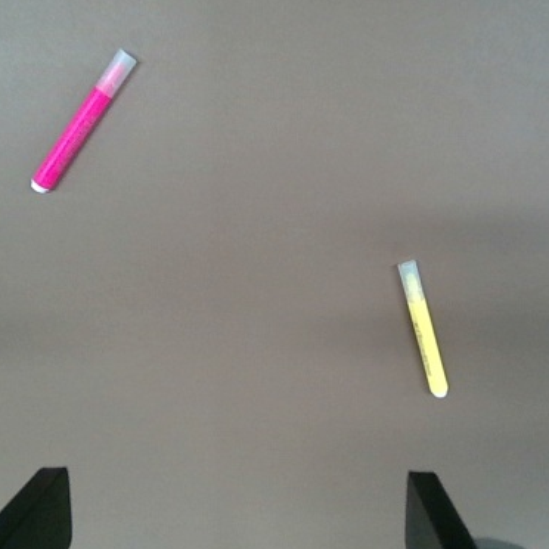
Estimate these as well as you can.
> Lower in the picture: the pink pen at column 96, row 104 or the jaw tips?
the jaw tips
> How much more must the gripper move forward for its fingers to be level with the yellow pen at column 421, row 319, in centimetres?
roughly 33.9cm
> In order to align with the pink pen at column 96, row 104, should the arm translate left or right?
left
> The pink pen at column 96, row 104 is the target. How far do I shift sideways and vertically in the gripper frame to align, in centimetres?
left: 13.1cm, up: 16.1cm
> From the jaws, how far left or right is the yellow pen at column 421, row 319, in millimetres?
right: 136mm
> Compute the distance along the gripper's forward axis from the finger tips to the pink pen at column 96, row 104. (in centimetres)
roughly 30.1cm
